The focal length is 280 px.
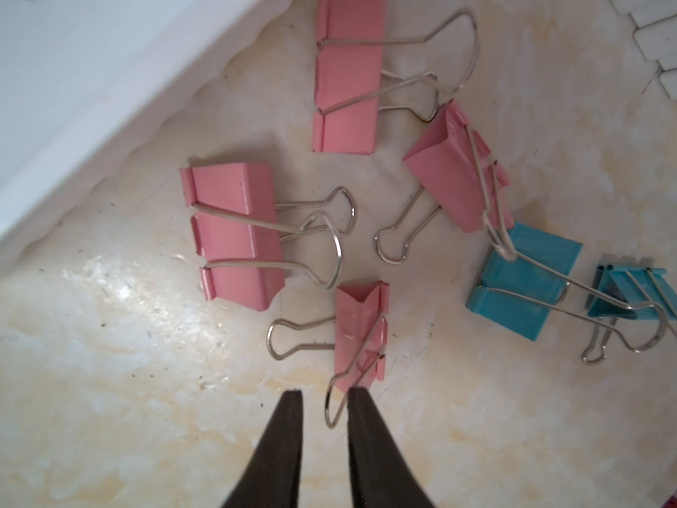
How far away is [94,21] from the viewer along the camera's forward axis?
8.8 centimetres

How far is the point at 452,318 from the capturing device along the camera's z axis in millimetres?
170

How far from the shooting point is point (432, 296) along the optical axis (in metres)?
0.16

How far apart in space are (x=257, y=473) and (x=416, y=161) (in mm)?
118

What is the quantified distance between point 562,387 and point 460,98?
200mm

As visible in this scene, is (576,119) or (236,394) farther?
(576,119)

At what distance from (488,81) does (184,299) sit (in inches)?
6.71

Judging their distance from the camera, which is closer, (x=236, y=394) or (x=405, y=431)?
(x=236, y=394)

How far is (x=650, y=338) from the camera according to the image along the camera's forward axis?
230 millimetres

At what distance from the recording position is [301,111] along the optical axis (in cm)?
11.7

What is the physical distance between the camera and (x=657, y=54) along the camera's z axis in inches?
6.28

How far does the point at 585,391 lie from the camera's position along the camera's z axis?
0.726 ft

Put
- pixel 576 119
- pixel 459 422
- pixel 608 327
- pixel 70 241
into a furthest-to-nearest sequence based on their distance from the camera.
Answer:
pixel 608 327 > pixel 459 422 > pixel 576 119 > pixel 70 241

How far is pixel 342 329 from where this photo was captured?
13.5cm

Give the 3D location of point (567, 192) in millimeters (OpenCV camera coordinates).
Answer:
(132, -33, 172)

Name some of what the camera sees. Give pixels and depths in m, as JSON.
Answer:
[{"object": "pink clip", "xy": [359, 333], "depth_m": 0.128}]

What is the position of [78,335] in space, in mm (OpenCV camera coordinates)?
(-108, 32, 111)

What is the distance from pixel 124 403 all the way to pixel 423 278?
15.5 centimetres
